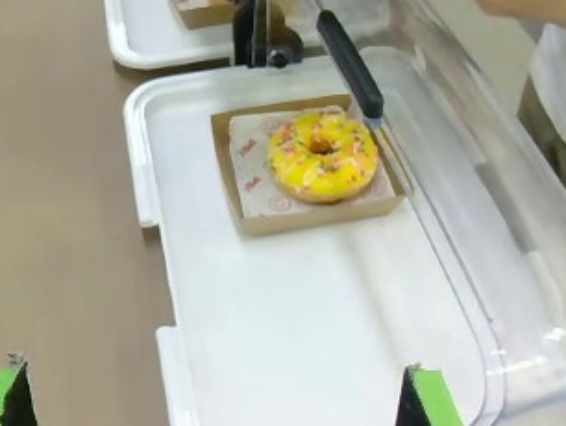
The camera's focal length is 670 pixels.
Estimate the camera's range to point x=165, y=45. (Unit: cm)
Maybe 70.5 centimetres.

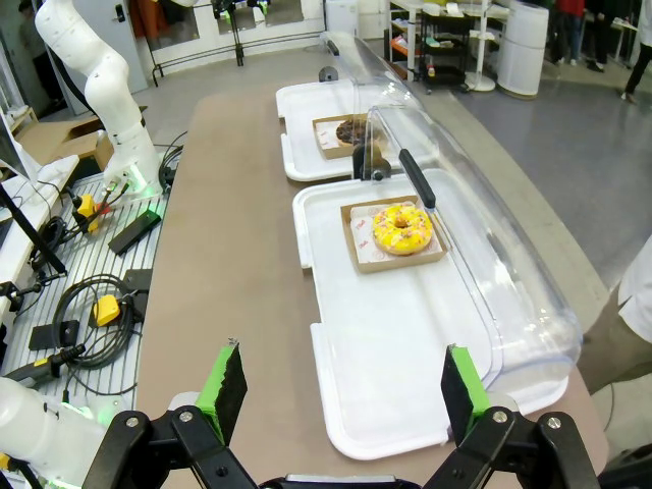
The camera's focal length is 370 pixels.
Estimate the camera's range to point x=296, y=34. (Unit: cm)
Maybe 364.9 centimetres.

